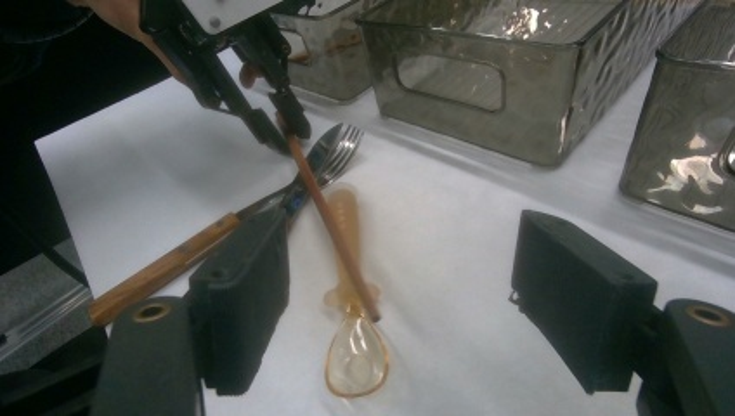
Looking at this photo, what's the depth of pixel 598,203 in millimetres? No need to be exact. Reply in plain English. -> In camera coordinates, pixel 598,203 has a depth of 201 mm.
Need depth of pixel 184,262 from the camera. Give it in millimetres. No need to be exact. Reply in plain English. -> Pixel 184,262 appears at a camera distance of 228 mm.
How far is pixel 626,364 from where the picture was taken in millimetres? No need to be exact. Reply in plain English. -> The distance from the camera to pixel 626,364 comes out to 69 mm.
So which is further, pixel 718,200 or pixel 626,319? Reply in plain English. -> Seen from the camera, of pixel 718,200 and pixel 626,319 the further one is pixel 718,200.
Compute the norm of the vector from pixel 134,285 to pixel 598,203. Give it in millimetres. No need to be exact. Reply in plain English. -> From pixel 134,285 to pixel 598,203 it is 266 mm.
